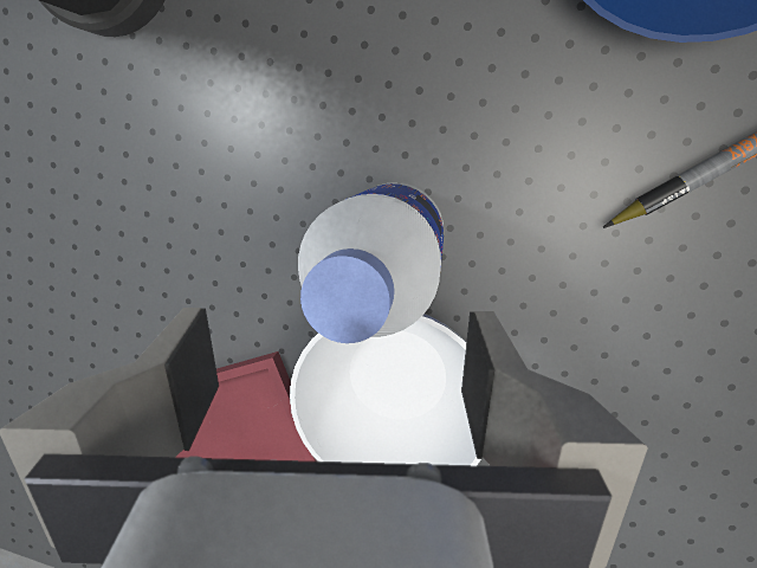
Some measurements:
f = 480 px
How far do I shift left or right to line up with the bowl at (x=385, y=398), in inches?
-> 0.7 inches to the right
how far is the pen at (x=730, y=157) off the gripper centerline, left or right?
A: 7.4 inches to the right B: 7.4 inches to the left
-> A
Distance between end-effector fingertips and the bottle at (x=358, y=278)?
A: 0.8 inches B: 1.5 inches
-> B
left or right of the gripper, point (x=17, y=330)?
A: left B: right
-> A
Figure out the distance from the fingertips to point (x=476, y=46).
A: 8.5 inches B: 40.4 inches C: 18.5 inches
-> A
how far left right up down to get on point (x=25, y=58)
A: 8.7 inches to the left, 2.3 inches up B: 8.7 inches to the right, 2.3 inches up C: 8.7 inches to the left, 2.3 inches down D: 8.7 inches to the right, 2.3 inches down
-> A
